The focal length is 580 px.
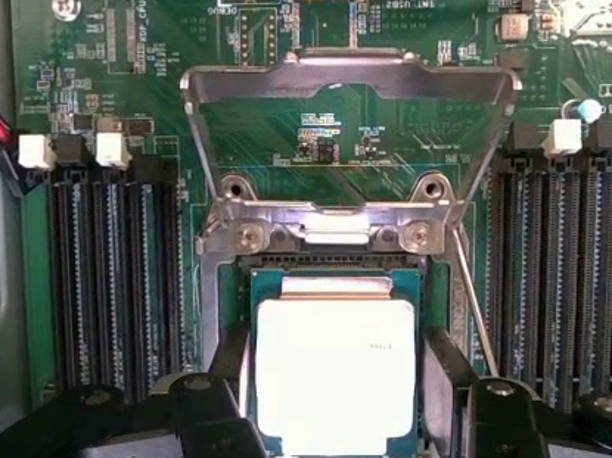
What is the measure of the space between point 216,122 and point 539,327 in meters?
0.109

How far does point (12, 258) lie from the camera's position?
16.5cm

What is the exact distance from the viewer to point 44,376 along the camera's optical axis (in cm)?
17.4

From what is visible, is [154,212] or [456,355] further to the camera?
[154,212]

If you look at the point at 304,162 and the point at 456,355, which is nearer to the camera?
the point at 456,355

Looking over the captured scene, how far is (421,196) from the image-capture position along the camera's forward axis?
0.540ft

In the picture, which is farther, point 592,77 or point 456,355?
point 592,77

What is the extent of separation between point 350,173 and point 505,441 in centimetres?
9.1

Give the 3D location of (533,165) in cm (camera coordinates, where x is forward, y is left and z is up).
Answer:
(15.3, -5.9, 1.7)

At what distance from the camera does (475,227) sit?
0.166 meters

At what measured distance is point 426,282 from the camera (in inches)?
6.59

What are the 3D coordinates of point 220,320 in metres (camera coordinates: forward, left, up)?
(0.171, 0.025, -0.027)

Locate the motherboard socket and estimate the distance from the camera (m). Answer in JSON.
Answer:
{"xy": [317, 261], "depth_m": 0.164}

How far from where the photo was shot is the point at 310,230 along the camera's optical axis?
0.531ft

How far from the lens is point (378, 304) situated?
0.153 metres

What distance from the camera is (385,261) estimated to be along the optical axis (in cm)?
16.3

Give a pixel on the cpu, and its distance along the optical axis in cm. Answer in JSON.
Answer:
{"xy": [332, 374], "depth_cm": 15.1}

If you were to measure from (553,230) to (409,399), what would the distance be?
0.062 metres

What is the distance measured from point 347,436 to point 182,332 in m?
0.055
